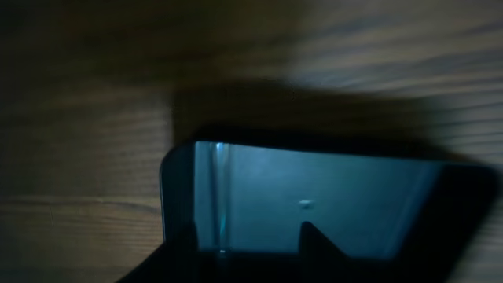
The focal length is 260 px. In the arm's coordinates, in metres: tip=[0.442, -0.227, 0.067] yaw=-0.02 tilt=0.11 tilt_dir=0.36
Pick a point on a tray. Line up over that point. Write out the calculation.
Tray: at (314, 197)
Spot straight below the gripper: (242, 150)
Gap right in the picture ~ 0.051 m
Gap up in the picture ~ -0.040 m
Picture right, in the arm's axes = (cos(yaw), sin(yaw)) = (cos(-0.02), sin(-0.02)) = (1.000, -0.020)
Picture up, in the arm's axes = (-sin(yaw), cos(yaw)) = (0.020, 1.000)
Move = gap right * picture right + gap up * picture up = 0.051 * (1.000, -0.020) + (-0.040) * (0.020, 1.000) = (0.050, -0.041) m
New position = tip + move = (0.442, -0.227) + (0.050, -0.041) = (0.492, -0.268) m
Length of the move = sqrt(0.050**2 + (-0.041)**2) = 0.065 m
Lined up before the move (within 0.02 m)? 0.065 >= 0.02, so no
